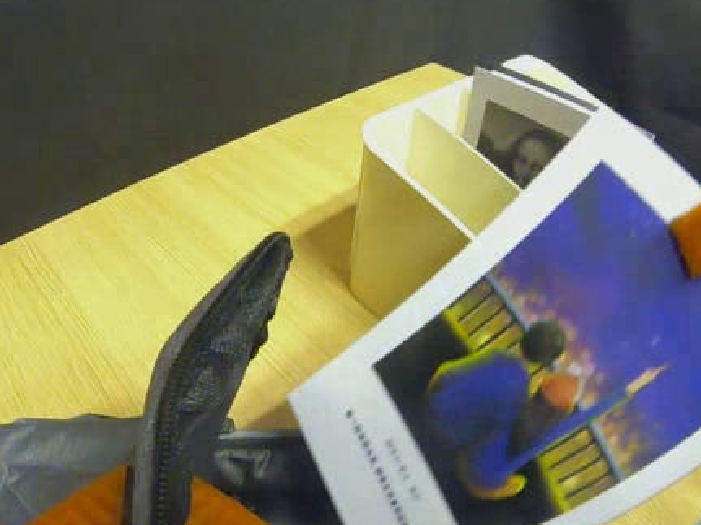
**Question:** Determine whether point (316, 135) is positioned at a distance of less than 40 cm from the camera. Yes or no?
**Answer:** No

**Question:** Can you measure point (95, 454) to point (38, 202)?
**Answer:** 347 mm

